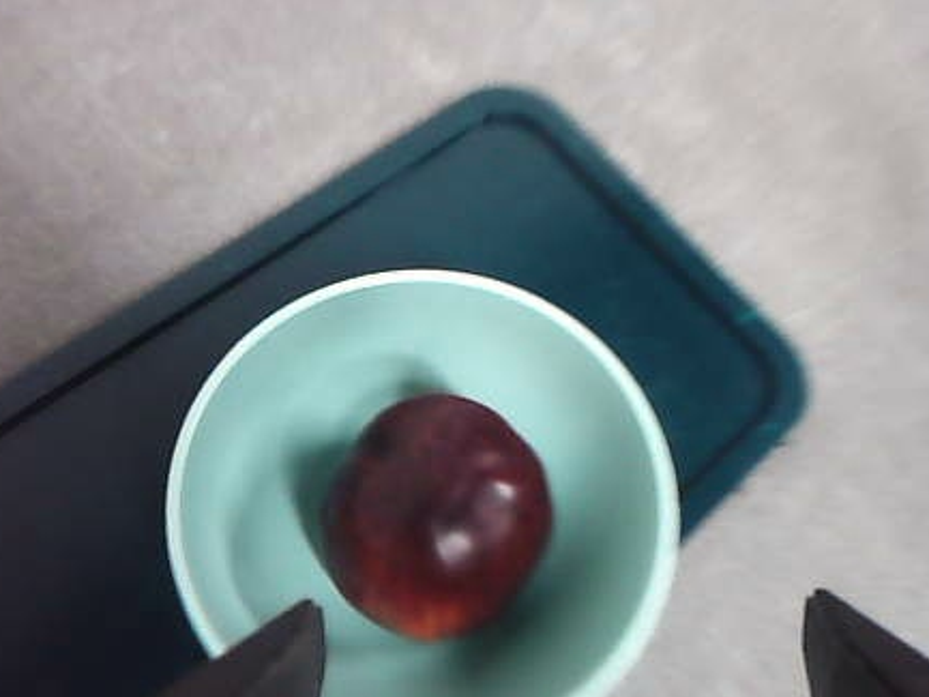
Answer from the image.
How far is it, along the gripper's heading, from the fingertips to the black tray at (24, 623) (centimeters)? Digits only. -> 11.2
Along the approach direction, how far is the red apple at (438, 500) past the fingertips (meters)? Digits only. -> 0.107
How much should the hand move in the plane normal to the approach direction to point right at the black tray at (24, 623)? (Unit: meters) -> left: 0.142, down: 0.075
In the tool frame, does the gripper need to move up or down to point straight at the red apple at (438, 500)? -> down
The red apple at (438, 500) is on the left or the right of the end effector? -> left
